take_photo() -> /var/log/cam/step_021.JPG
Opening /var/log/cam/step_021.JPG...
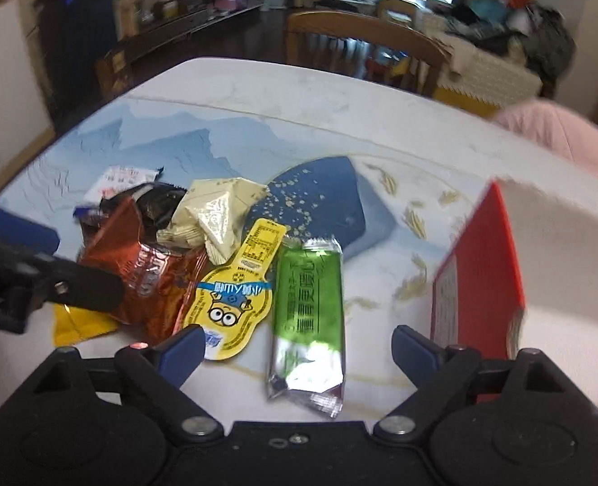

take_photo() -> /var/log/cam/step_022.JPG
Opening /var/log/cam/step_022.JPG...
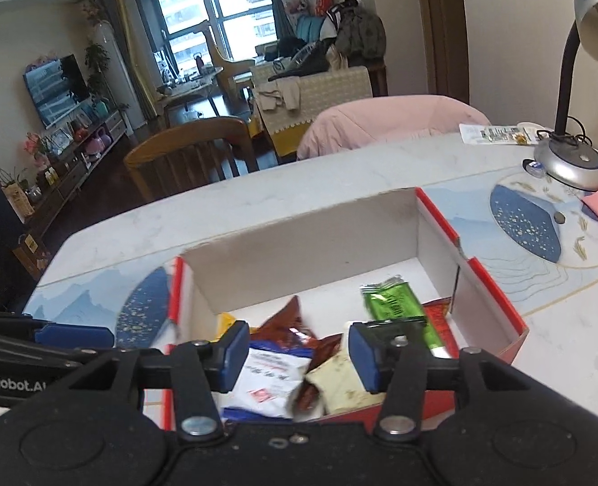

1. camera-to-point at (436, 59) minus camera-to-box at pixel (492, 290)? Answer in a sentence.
The additional distance from the camera to the point at (436, 59), beyond the box at pixel (492, 290), is 164.1 centimeters.
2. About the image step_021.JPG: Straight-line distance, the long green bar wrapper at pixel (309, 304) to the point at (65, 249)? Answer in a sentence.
The straight-line distance between the long green bar wrapper at pixel (309, 304) and the point at (65, 249) is 22.3 centimeters.
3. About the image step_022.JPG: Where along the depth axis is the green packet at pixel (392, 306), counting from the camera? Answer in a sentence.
The distance between the lens and the green packet at pixel (392, 306) is 29.4 centimeters.
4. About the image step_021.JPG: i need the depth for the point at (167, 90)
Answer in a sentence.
The point at (167, 90) is at a depth of 44.5 centimeters.
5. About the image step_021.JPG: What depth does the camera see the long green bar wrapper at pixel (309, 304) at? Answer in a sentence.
The range from the camera to the long green bar wrapper at pixel (309, 304) is 21.6 centimeters.
